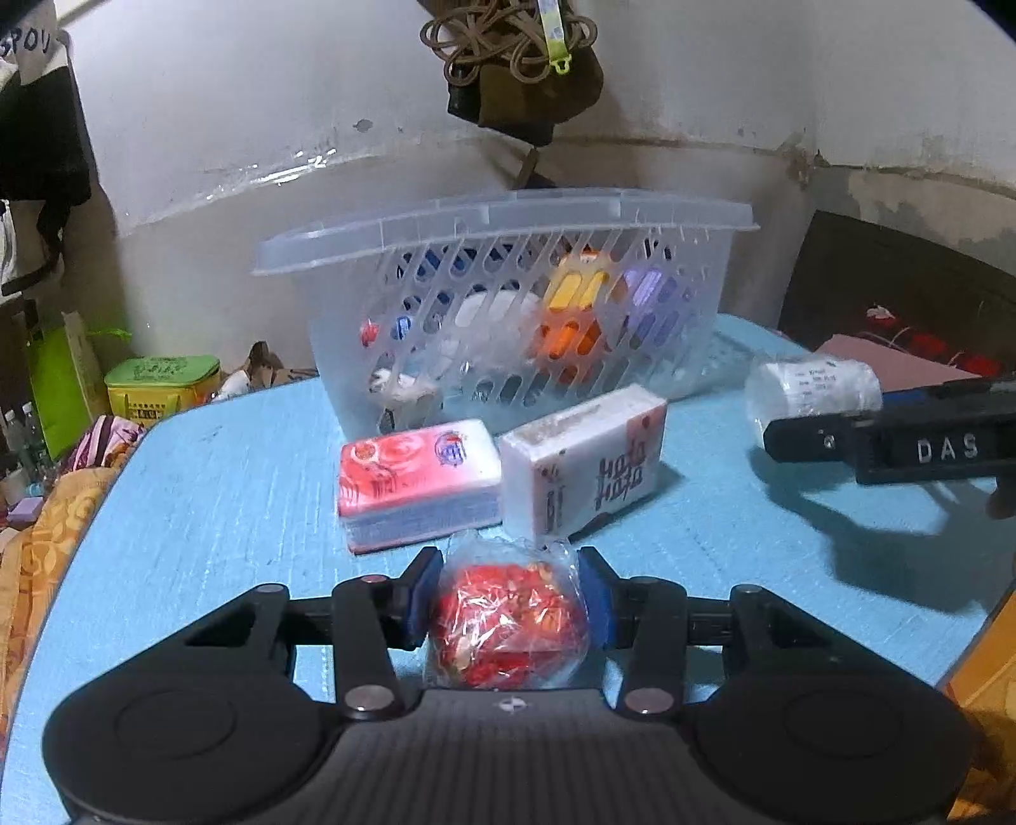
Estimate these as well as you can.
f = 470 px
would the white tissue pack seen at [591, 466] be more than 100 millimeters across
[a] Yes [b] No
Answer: b
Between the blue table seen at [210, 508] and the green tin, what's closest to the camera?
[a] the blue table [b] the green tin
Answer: a
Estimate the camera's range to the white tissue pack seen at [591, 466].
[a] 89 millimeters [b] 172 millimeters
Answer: b
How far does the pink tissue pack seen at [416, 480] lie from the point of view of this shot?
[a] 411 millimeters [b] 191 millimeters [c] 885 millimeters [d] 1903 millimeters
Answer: b
